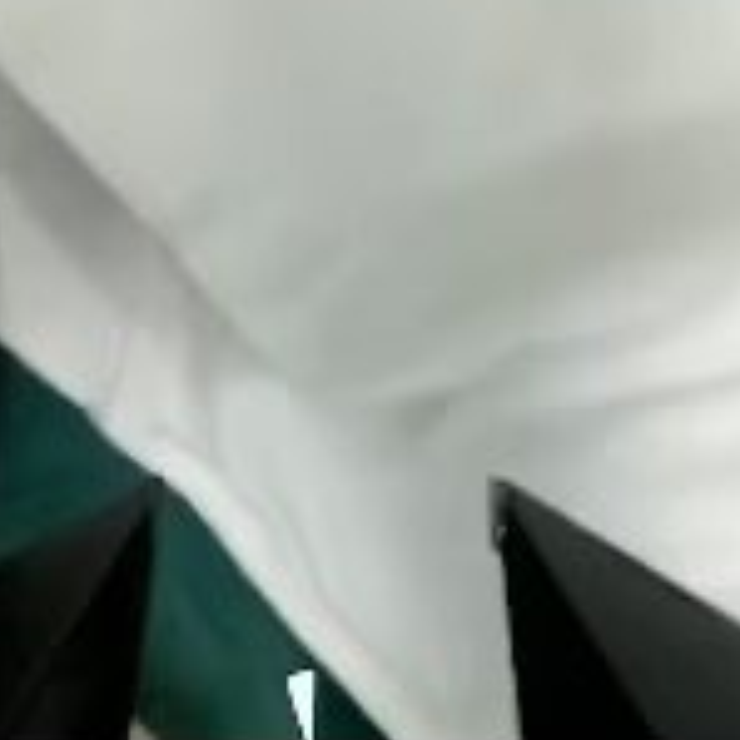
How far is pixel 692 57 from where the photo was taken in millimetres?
205

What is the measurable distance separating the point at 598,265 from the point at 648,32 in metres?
0.046

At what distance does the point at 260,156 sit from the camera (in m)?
0.214

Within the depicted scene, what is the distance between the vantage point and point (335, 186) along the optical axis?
218mm

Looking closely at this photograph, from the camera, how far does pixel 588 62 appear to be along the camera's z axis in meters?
0.205

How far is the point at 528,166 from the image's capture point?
0.706 ft

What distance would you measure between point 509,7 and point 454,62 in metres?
0.013

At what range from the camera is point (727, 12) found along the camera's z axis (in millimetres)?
202

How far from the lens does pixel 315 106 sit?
20.8 cm

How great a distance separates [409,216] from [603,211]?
0.036 m

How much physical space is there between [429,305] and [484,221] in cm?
2.1

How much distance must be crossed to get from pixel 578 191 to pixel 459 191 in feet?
0.071

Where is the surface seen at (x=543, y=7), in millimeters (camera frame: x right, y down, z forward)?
(29, -61, 200)

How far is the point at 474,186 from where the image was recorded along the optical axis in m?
0.218

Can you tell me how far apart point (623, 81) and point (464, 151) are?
1.17 inches

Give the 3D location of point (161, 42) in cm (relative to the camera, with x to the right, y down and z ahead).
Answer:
(-3.6, -5.6, 20.3)

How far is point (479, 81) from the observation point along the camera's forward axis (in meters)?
0.206

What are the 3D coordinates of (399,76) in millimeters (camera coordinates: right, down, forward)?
(5, -51, 206)
